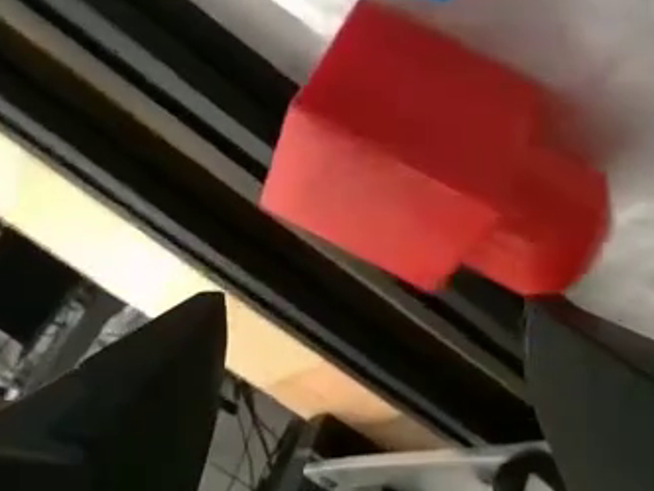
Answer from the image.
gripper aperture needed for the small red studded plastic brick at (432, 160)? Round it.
2 inches, roughly.
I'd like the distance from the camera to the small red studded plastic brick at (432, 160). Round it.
It's about 4 inches away.
